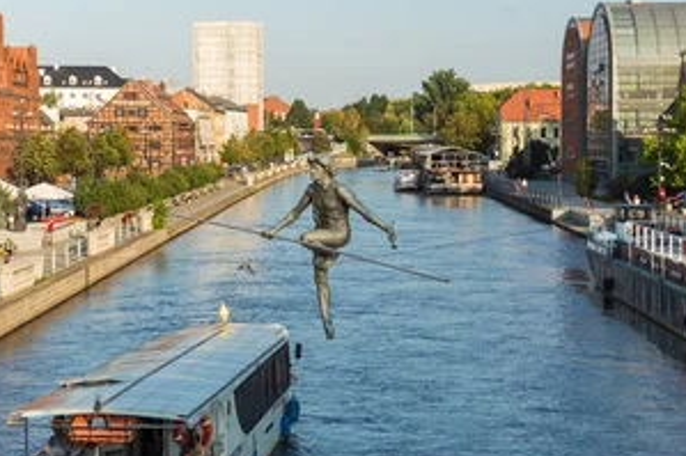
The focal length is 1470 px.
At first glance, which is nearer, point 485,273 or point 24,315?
point 24,315

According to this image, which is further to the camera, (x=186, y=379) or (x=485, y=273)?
(x=485, y=273)

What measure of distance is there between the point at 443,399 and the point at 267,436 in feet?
27.4

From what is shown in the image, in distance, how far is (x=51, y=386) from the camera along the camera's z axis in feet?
134

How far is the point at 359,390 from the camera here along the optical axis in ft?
134

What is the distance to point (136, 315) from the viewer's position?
186 ft

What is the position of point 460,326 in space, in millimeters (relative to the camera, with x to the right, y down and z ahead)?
(4280, 3613, 53664)

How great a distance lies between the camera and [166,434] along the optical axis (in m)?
25.2

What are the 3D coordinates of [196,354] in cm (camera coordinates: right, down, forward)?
(-310, 266, 3087)

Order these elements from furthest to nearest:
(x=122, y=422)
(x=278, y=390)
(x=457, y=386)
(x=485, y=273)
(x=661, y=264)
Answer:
(x=485, y=273) > (x=661, y=264) > (x=457, y=386) > (x=278, y=390) > (x=122, y=422)

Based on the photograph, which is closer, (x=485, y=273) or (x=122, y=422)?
(x=122, y=422)

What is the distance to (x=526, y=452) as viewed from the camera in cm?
3367

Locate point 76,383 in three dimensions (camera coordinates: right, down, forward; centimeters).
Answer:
(-491, 288, 2701)

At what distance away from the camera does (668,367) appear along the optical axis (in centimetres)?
4693

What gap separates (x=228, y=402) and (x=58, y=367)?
1706cm

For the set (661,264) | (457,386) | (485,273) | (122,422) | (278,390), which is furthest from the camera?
(485,273)

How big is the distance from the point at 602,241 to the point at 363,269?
40.3 ft

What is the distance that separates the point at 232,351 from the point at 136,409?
21.3 ft

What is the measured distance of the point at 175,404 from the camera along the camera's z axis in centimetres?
2560

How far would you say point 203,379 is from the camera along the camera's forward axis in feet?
92.2

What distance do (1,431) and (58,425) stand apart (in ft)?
34.1

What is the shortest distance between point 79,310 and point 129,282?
10.9m

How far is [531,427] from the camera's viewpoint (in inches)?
1434
